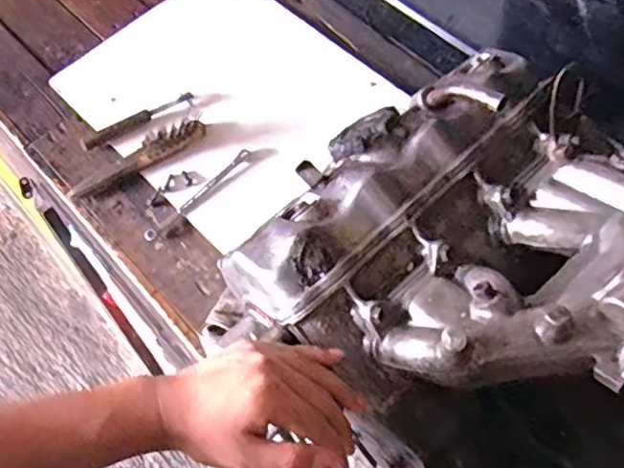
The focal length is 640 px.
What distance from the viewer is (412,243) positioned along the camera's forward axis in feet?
1.687

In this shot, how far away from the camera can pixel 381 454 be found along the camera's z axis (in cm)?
53.4

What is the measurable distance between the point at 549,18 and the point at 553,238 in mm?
375

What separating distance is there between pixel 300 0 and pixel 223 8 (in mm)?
124

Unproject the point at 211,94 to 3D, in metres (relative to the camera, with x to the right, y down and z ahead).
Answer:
(-0.145, -0.202, 0.903)

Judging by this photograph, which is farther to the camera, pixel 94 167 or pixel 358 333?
pixel 94 167

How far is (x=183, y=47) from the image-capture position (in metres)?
0.932

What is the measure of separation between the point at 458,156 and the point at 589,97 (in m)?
0.333

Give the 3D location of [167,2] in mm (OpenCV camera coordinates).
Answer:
(-226, -365, 963)

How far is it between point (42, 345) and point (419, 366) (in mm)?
1147

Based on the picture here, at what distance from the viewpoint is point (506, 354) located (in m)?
0.446

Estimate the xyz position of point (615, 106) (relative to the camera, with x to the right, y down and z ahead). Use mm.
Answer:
(331, -144, 776)

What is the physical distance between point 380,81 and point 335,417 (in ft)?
2.000

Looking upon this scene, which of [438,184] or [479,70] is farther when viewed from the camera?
[479,70]

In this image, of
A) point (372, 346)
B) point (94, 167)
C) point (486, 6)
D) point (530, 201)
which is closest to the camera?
point (372, 346)

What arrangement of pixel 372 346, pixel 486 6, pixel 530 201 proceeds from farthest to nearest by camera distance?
pixel 486 6 → pixel 530 201 → pixel 372 346

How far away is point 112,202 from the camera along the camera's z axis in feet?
2.710

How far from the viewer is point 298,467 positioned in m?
0.416

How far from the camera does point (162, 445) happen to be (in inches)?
16.57

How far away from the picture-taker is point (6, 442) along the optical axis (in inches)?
15.24

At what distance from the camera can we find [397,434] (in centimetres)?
49.3

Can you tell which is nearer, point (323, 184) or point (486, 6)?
point (323, 184)

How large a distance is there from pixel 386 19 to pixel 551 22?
27.8 cm
